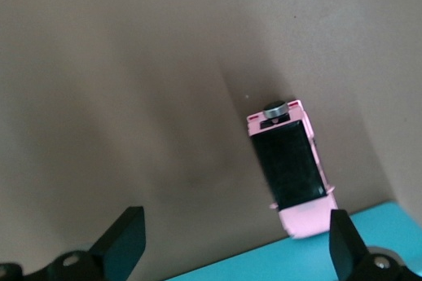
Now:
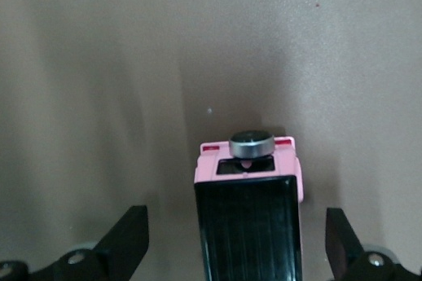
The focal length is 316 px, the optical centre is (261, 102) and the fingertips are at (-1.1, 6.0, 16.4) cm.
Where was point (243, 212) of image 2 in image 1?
[279, 144]
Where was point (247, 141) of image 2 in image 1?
[272, 108]
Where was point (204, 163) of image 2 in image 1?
[252, 126]
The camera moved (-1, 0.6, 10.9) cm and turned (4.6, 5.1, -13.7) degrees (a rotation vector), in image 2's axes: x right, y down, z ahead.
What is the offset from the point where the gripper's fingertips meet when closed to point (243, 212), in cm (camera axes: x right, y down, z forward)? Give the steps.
Match in image 1: (279, 144)
Lens distortion: small
Without the rotation = (279, 144) rotated by (-4.6, -5.1, 13.7) degrees = (237, 170)
Parallax in y = 170 - 212 = -42 px
Pixels from centre = 170 - 102 = 68 px
Depth = (focal length * move down - pixels from centre * move ahead) / parallax = (316 * 0.6 - 68 * 10.9) / (-42) = (189.6 - 741.2) / (-42) = -551.6 / (-42) = 13.1 cm
Right of the camera = (x - centre x) * depth / focal length = (243 - 261) * 13.1 / 316 = -0.7 cm
Down from the camera = (y - centre y) * depth / focal length = (212 - 102) * 13.1 / 316 = 4.6 cm
From the fingertips = (right, down, depth) - fingertips = (-0.7, 4.6, 13.1) - (-1.1, 6.0, 16.4) = (0.4, -1.4, -3.3) cm
Between the fingers? maybe
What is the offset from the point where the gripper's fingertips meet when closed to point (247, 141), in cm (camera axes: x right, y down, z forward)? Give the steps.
Match in image 1: (272, 108)
Lens distortion: small
Without the rotation = (272, 108) rotated by (-4.6, -5.1, 13.7) degrees = (239, 132)
Parallax in y = 132 - 141 = -9 px, too small to triangulate
Estimated depth ≈ 14.4 cm
Right of the camera = (x - centre x) * depth / focal length = (247 - 261) * 14.4 / 316 = -0.6 cm
Down from the camera = (y - centre y) * depth / focal length = (141 - 102) * 14.4 / 316 = 1.8 cm
From the fingertips = (right, down, depth) - fingertips = (-0.6, 1.8, 14.4) - (-1.1, 6.0, 16.4) = (0.5, -4.2, -2.0) cm
Between the fingers? no
